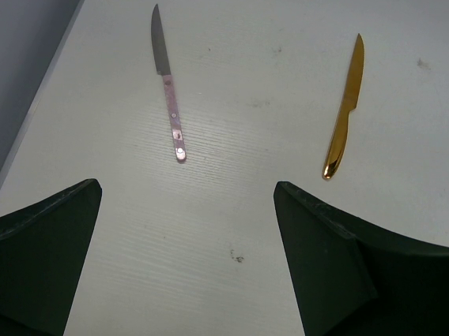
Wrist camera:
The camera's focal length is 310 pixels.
how far do the fingers have to go forward to get to the pink handle at pixel (167, 87)
Answer:
231 mm
Should the TCP slide left or right to align with the pink handle at pixel (167, 87)?
Answer:
Left
